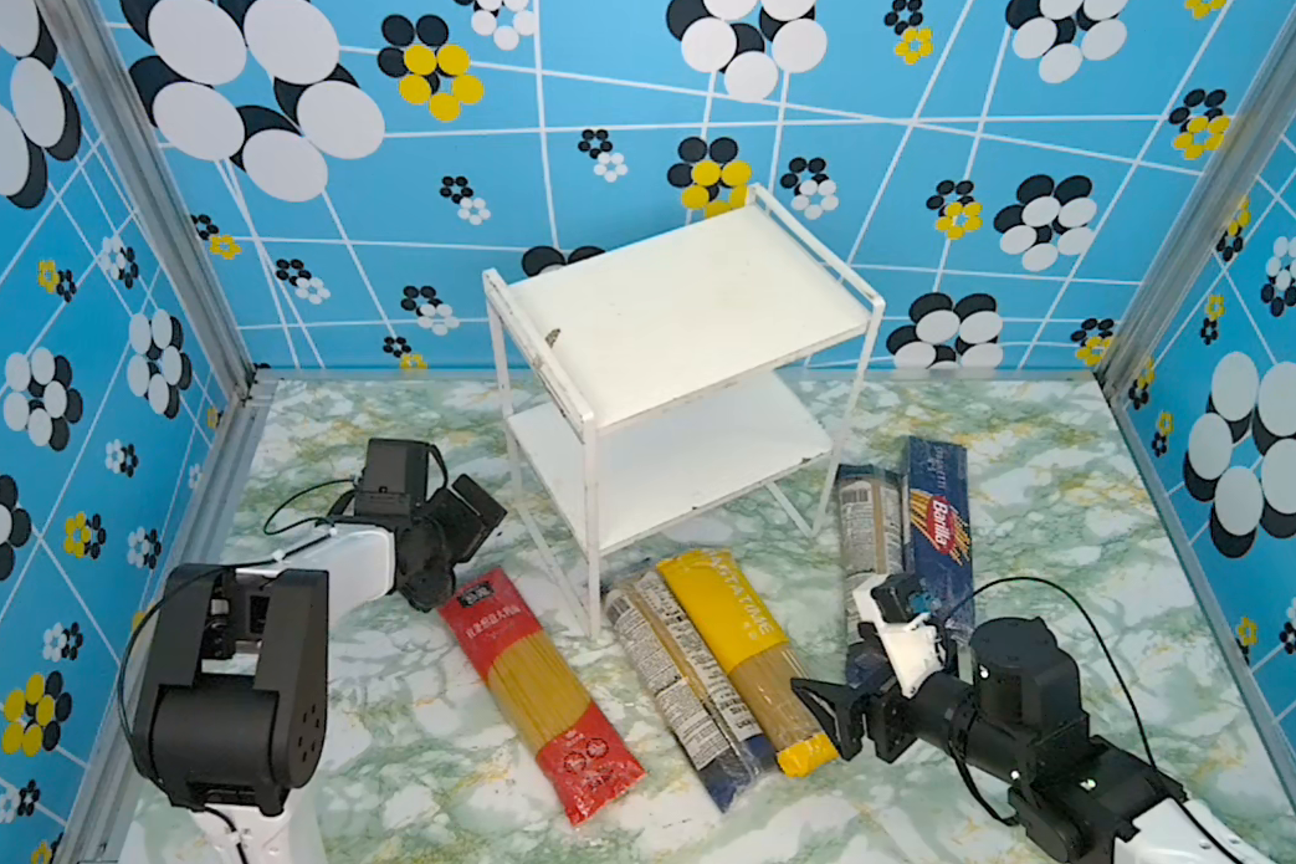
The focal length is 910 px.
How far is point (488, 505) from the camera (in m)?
0.940
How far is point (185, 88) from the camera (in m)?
0.951
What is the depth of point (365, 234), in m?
1.106
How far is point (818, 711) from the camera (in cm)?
77.2
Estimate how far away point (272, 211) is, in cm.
107.5
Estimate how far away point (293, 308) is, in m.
1.189
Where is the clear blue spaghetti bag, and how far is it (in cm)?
(657, 639), 94.2 cm
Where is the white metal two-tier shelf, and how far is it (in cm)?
(655, 378), 76.6 cm
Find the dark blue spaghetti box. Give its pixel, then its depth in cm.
(927, 465), 108.3 cm
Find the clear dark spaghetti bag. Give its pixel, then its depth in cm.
(871, 501), 105.5 cm
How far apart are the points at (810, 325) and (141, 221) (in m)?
0.758
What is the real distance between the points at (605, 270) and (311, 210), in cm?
42.9
